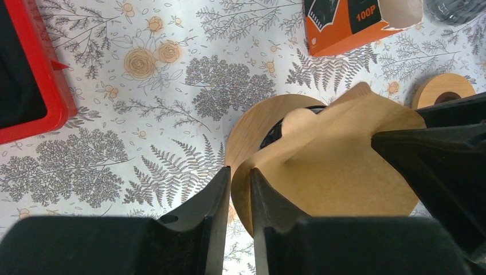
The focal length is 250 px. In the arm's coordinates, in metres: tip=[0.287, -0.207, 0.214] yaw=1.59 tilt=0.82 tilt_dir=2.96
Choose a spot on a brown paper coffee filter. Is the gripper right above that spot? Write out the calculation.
Brown paper coffee filter: at (321, 165)
Going straight down, the gripper lands at: (240, 171)
Offset right in the picture: about 0.062 m
Offset up in the picture: about -0.001 m
Picture right, in the arm's axes = (cos(yaw), sin(yaw)) = (cos(1.59), sin(1.59)) = (-0.019, 1.000)
Picture up, in the arm's axes = (-sin(yaw), cos(yaw)) = (-1.000, -0.019)
Move = offset right * picture right + offset up * picture up = 0.062 * (-0.019, 1.000) + (-0.001) * (-1.000, -0.019) = (0.000, 0.062) m
Goal = tip + move = (0.287, -0.207) + (0.000, 0.062) = (0.287, -0.145) m
Distance to move = sqrt(0.000^2 + 0.062^2) = 0.062 m
Lined up (within 0.02 m)? 0.062 >= 0.02, so no
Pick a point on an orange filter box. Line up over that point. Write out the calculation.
Orange filter box: at (348, 23)
Going straight down, the gripper lands at: (240, 171)
Offset right in the picture: about 0.146 m
Offset up in the picture: about 0.141 m
Picture right, in the arm's axes = (cos(yaw), sin(yaw)) = (cos(1.59), sin(1.59)) = (-0.019, 1.000)
Picture up, in the arm's axes = (-sin(yaw), cos(yaw)) = (-1.000, -0.019)
Move = offset right * picture right + offset up * picture up = 0.146 * (-0.019, 1.000) + 0.141 * (-1.000, -0.019) = (-0.144, 0.143) m
Goal = tip + move = (0.287, -0.207) + (-0.144, 0.143) = (0.143, -0.064) m
Distance to move = sqrt((-0.144)^2 + 0.143^2) = 0.203 m
Lined up before the move (within 0.02 m)? 0.203 >= 0.02, so no
